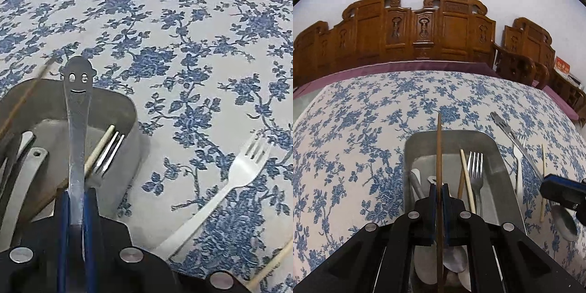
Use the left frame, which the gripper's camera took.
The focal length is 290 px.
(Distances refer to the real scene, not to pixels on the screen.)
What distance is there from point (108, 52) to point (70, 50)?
5.2 centimetres

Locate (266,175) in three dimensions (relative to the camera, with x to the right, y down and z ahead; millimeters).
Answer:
(104, 25, 232)

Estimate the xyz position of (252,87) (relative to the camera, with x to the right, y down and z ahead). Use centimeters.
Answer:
(11.7, -5.9, 29.5)

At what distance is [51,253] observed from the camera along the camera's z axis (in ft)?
0.267

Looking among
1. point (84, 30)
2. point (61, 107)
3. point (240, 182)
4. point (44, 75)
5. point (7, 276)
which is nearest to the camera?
point (7, 276)

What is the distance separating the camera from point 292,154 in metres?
0.243

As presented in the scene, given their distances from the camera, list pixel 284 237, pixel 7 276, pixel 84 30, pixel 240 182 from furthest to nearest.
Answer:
pixel 84 30, pixel 240 182, pixel 284 237, pixel 7 276

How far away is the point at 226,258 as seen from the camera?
0.194 meters

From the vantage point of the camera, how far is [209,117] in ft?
0.900

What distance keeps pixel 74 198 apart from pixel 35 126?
177 mm

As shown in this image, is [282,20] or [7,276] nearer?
[7,276]

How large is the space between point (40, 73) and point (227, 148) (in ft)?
0.769

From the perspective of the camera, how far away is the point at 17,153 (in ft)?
0.806

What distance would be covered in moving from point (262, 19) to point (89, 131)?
310mm

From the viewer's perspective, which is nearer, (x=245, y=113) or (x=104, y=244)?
(x=104, y=244)

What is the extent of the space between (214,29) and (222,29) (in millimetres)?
12

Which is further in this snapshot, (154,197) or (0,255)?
(154,197)

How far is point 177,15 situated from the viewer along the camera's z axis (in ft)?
1.294

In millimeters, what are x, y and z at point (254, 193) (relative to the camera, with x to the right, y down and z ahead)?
(90, 38, 224)

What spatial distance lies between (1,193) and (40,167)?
0.136ft

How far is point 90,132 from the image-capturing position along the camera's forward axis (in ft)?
0.868

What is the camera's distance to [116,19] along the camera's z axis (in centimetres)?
40.0

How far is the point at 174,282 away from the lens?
74mm
